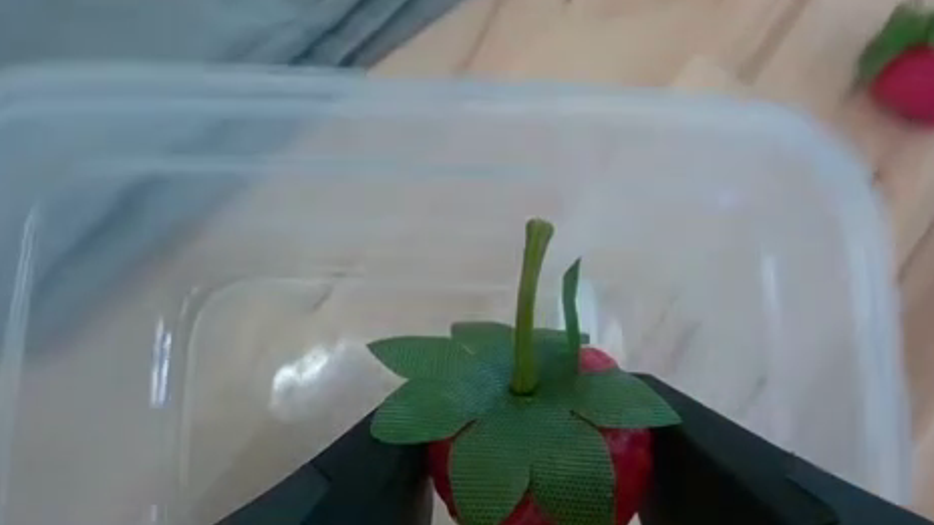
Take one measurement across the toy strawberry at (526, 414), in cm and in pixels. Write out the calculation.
Real size ≈ 3.0 cm
Opposite edges: (435, 486), (605, 354)
Apparent size = √((605 - 435)² + (486 - 354)²) = 215 px
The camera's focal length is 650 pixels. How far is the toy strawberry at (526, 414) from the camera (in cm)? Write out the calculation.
Depth = focal length × real size / apparent size = 650 × 3.0 / 215 = 9.1 cm
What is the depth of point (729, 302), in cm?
20.5
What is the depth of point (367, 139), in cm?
20.3
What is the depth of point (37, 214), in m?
0.130
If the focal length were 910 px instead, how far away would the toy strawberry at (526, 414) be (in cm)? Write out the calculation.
Depth = focal length × real size / apparent size = 910 × 3.0 / 215 = 12.7 cm
